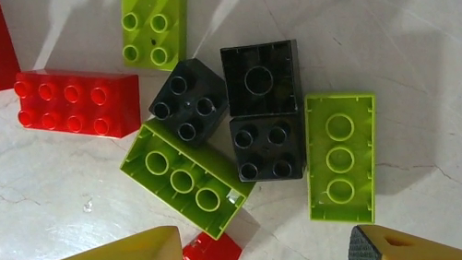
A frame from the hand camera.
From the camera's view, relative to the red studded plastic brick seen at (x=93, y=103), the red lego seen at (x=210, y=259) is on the right.
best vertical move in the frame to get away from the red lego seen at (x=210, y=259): up
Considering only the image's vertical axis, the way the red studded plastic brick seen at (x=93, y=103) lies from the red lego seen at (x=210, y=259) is up.
